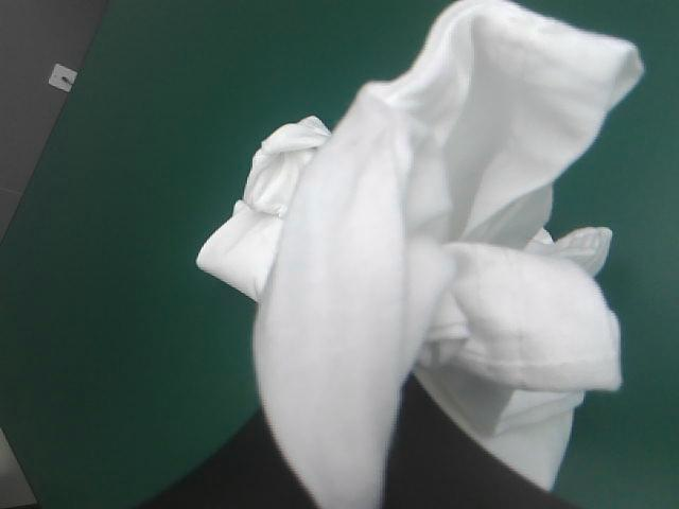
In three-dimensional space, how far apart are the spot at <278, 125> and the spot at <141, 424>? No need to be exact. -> Around 0.30 m.
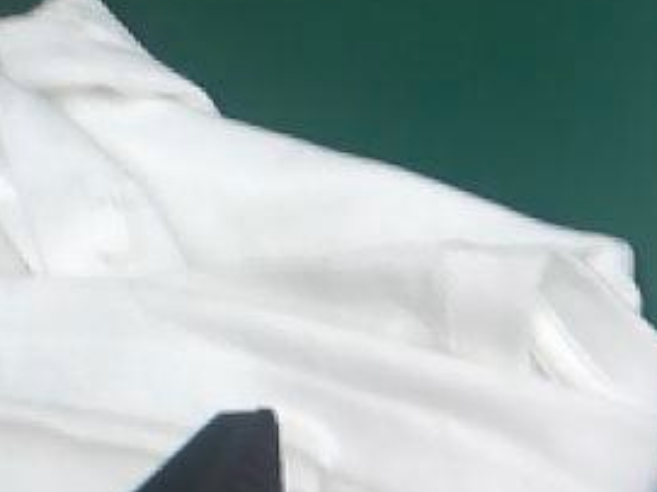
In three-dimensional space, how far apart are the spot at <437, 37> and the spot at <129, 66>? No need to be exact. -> Around 0.09 m.
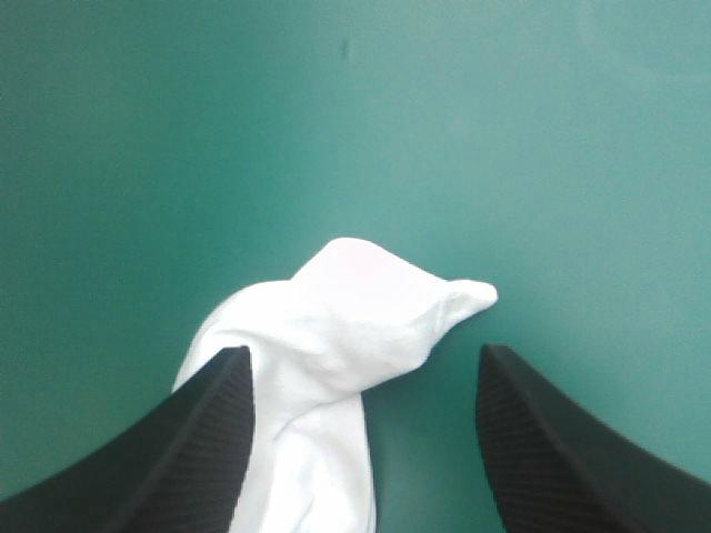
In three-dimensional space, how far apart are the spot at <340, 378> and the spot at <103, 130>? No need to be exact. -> Around 0.13 m.
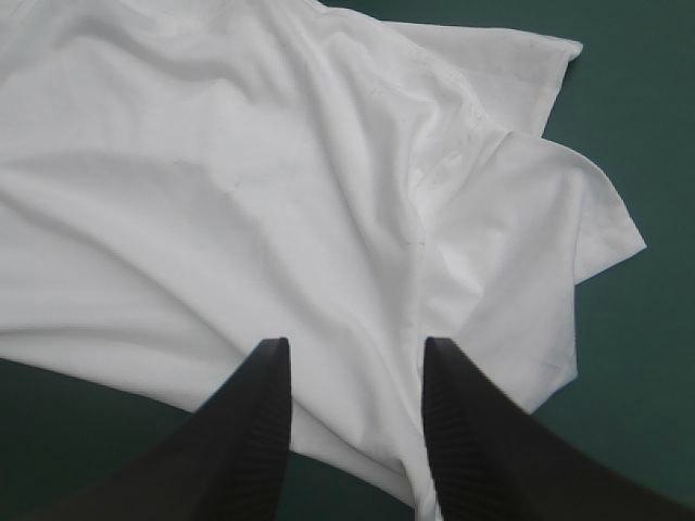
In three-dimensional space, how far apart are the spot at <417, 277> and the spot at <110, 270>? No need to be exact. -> Around 0.22 m.
